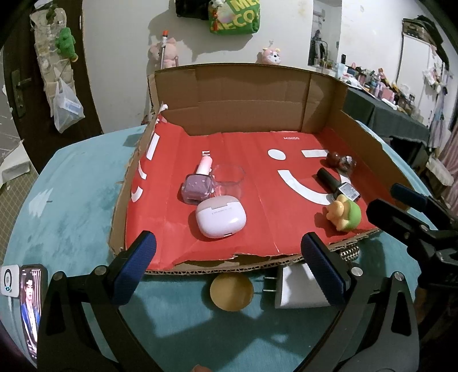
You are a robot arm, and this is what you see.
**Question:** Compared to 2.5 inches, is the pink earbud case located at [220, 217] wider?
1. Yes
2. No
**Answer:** 2

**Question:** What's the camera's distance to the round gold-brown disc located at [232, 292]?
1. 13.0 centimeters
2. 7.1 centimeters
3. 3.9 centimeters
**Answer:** 1

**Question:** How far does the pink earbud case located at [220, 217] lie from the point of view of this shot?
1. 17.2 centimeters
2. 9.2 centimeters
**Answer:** 1

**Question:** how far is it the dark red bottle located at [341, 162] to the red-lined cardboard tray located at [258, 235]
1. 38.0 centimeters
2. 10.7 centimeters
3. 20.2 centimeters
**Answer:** 3

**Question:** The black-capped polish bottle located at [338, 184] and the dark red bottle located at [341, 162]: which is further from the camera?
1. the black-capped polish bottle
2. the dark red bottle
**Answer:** 2

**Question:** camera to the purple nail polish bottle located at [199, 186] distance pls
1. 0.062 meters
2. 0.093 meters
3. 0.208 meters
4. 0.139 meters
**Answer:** 3

